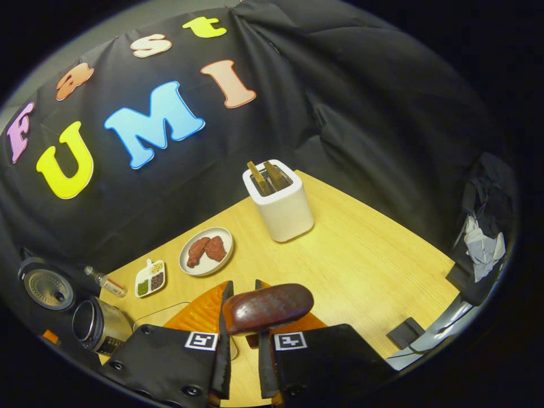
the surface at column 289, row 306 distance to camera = 8 centimeters
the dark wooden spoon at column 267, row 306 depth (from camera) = 7 centimeters
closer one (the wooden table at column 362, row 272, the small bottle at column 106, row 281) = the wooden table
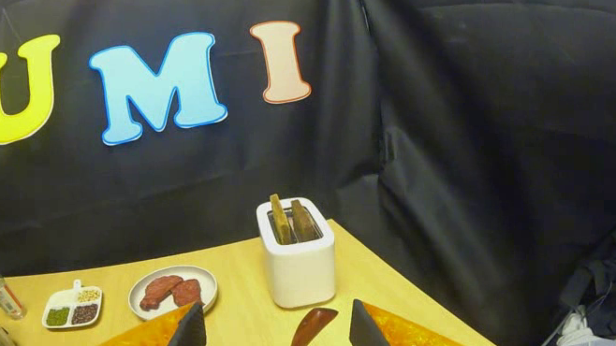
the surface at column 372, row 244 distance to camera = 104 centimeters
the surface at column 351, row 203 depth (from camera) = 106 centimeters
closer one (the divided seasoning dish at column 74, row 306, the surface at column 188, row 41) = the divided seasoning dish at column 74, row 306
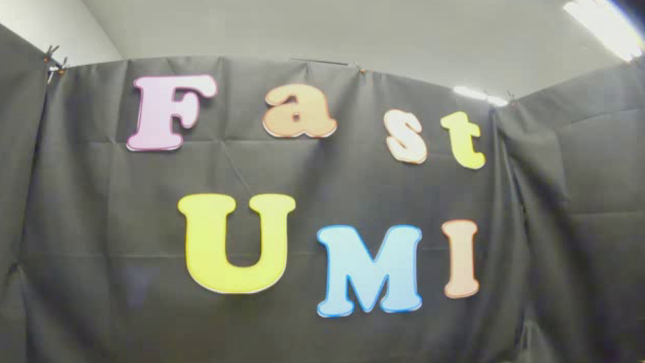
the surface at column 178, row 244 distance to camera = 88 centimeters
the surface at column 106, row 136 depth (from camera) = 92 centimeters
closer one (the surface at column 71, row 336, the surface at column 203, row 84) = the surface at column 71, row 336
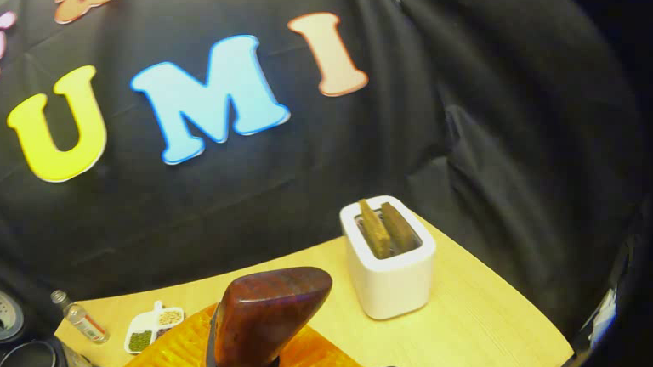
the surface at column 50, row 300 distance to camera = 53 centimeters
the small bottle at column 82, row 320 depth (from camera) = 36 centimeters
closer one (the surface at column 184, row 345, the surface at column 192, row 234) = the surface at column 184, row 345
